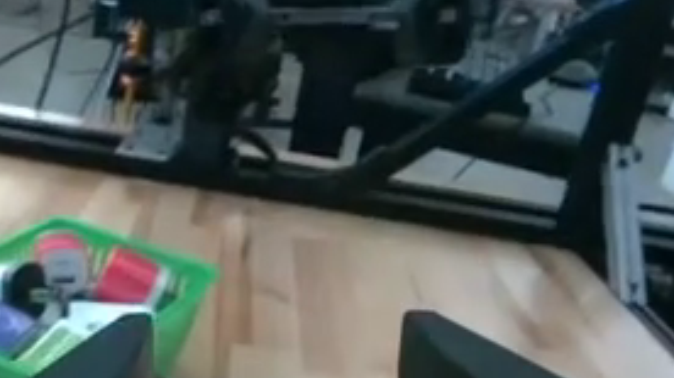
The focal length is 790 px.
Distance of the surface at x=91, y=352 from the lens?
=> 8.7cm.
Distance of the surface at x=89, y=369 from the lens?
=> 8.1cm.
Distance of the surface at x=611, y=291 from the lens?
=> 71.8cm.
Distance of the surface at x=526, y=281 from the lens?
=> 69.3cm.
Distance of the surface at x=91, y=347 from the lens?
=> 8.8cm.
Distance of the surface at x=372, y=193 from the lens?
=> 77.9cm.
